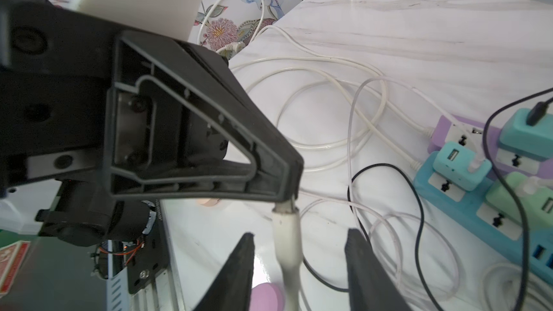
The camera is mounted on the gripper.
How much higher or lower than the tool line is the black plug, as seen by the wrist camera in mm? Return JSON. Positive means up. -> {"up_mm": 8}
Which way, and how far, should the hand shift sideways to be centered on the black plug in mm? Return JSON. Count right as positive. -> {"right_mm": 222}
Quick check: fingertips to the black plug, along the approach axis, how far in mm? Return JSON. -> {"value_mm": 122}
